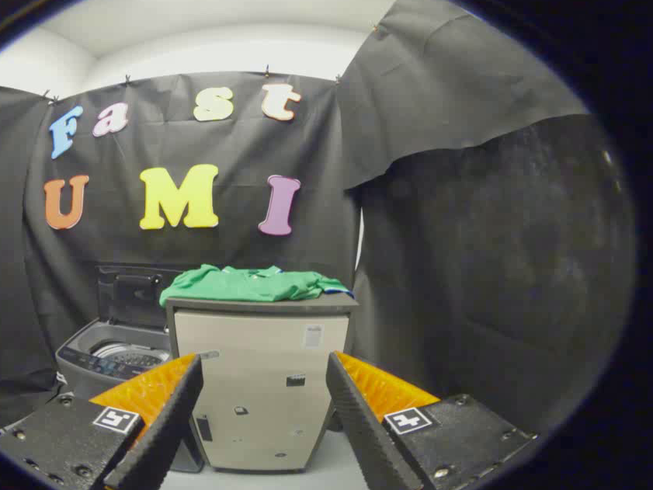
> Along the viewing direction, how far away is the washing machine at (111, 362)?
0.397 m
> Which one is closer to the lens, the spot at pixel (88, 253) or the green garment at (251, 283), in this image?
the green garment at (251, 283)
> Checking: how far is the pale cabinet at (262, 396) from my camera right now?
0.471 m
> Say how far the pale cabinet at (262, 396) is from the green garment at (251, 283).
0.320 m
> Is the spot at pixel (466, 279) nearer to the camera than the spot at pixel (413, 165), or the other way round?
the spot at pixel (466, 279)
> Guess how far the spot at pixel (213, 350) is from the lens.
0.435 m
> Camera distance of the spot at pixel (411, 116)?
0.590 m
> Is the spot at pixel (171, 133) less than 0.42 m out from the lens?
no
